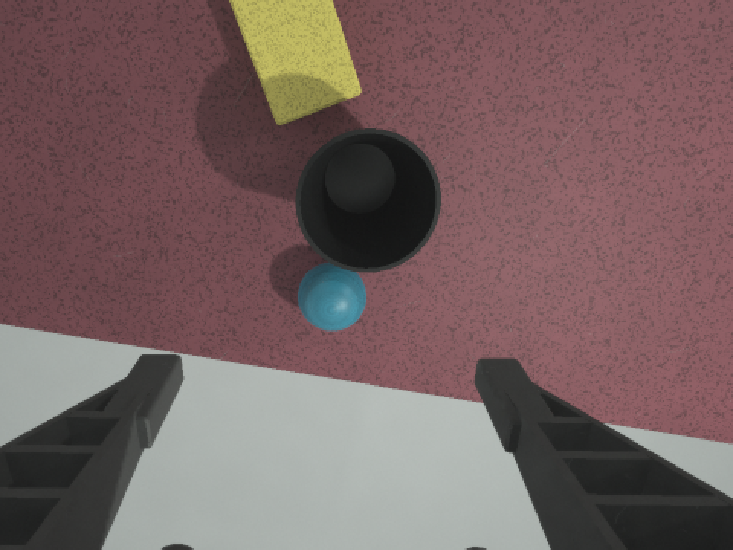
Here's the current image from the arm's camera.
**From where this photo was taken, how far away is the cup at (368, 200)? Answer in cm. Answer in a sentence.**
The estimated depth of the cup at (368, 200) from the camera is 40.9cm.

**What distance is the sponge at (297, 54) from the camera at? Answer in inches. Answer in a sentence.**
In this image, the depth of the sponge at (297, 54) is roughly 13.3in.

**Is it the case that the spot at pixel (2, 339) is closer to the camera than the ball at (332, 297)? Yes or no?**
No

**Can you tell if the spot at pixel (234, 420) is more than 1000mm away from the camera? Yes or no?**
Yes

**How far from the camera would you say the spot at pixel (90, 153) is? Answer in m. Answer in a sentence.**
The camera sees the spot at pixel (90, 153) at a depth of 0.386m.

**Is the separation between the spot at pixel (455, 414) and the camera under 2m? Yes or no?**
Yes

